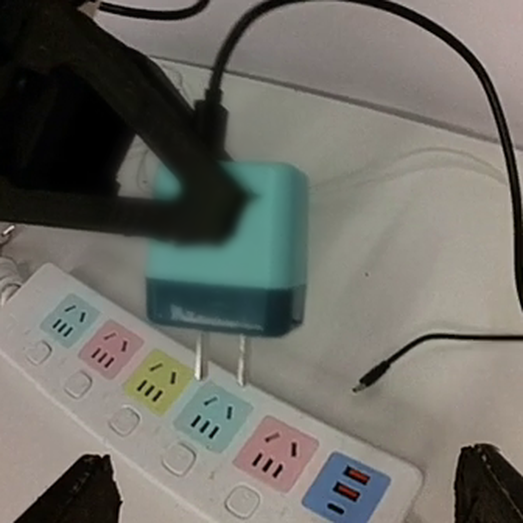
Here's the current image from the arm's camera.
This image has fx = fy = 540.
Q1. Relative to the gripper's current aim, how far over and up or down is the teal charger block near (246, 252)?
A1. Left by 0.9 cm, up by 2.0 cm

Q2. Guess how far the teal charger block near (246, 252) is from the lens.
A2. 13.4 cm

